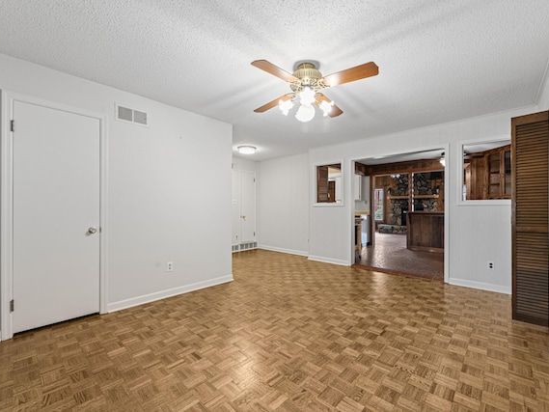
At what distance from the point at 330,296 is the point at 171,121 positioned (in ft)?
10.4

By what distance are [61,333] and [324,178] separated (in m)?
5.04

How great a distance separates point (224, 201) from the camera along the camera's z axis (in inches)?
165

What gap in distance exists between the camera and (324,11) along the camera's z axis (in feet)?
5.74

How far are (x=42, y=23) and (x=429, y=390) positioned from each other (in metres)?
3.78

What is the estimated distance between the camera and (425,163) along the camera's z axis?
7.27m

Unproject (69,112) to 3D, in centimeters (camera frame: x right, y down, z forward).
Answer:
(-212, -97, 279)

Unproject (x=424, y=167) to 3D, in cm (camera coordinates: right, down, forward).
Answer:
(432, -111, 730)

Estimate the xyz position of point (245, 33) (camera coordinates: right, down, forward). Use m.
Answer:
(-0.22, -1.33, 2.01)

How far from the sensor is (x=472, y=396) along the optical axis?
5.22ft

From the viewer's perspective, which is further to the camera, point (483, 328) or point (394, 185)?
point (394, 185)

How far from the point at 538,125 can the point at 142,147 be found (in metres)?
4.34

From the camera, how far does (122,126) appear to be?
10.3 feet

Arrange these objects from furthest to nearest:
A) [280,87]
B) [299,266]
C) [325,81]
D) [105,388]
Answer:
[299,266], [280,87], [325,81], [105,388]

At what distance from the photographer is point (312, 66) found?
237cm

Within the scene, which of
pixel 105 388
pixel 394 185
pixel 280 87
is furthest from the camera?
pixel 394 185

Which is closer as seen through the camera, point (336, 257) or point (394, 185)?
point (336, 257)

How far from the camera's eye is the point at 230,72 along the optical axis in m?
2.61

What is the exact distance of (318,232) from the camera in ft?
18.8

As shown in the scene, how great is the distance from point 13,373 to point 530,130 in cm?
487

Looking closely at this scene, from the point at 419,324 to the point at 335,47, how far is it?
107 inches

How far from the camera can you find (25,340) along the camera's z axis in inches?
95.1

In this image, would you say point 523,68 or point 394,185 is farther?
point 394,185
